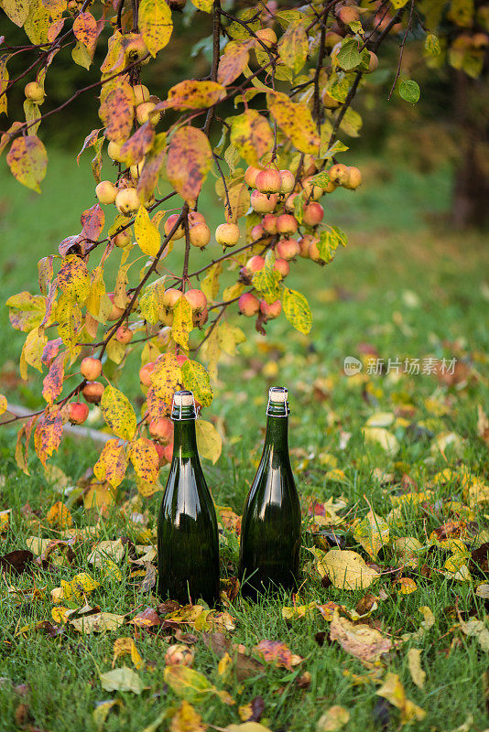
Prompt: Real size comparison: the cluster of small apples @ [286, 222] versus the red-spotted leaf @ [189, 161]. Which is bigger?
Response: cluster of small apples

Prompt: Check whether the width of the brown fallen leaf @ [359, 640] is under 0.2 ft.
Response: yes

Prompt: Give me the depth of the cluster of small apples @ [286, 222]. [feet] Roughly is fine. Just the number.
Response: 4

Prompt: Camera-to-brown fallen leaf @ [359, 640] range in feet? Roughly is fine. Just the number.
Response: 4

